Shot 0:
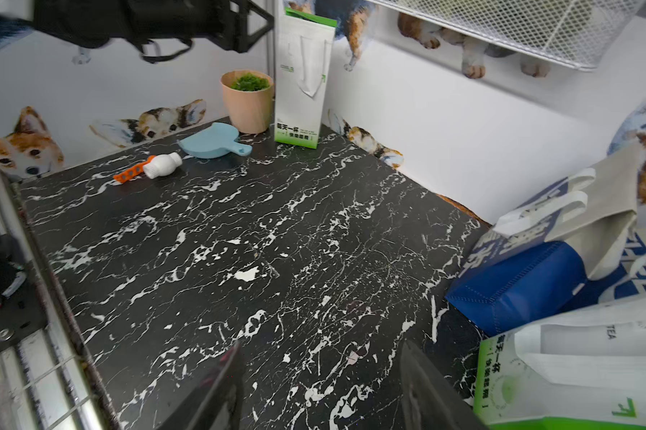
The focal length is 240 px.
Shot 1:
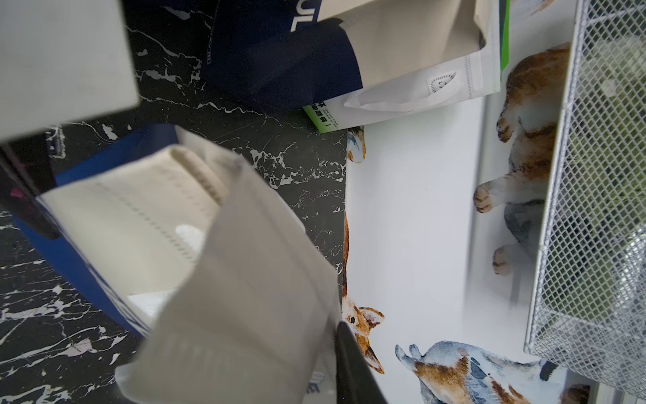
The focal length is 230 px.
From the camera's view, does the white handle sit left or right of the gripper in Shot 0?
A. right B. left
A
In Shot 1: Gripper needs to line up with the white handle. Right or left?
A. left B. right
B
